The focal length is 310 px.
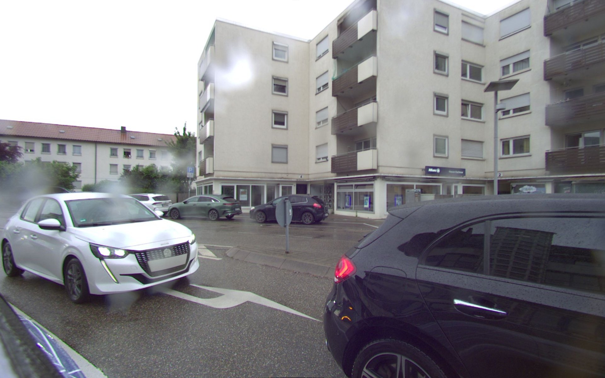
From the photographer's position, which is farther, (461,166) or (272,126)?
(272,126)

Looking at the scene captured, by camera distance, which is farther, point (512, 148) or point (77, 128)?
point (77, 128)

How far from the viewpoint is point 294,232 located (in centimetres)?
1274

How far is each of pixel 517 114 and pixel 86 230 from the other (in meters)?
25.3

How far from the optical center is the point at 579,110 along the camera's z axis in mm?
17965

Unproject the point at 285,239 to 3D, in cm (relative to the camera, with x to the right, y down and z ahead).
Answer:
(-41, 162, 1016)

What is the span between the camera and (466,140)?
889 inches

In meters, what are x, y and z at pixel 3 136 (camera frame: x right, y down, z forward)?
(-41.30, -7.01, 44.13)

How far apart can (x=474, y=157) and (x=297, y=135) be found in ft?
44.6

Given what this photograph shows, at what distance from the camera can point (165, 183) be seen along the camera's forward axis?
36.7m

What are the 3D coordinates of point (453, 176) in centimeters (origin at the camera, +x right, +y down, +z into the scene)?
(1075, -79, 2166)

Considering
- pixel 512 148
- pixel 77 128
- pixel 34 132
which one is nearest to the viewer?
pixel 512 148

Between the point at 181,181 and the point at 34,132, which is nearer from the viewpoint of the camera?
the point at 181,181

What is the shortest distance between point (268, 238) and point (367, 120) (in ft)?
38.3

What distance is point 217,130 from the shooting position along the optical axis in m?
23.7

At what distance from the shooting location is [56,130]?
163ft

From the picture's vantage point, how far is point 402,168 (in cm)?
1966

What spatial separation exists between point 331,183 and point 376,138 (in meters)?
4.76

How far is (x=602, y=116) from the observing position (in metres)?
17.5

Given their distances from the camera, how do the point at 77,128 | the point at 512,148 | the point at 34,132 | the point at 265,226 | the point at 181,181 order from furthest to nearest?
the point at 77,128, the point at 34,132, the point at 181,181, the point at 512,148, the point at 265,226

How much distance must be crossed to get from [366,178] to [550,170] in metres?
11.4

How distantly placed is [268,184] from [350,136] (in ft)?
24.3

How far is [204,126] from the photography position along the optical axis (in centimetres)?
2789
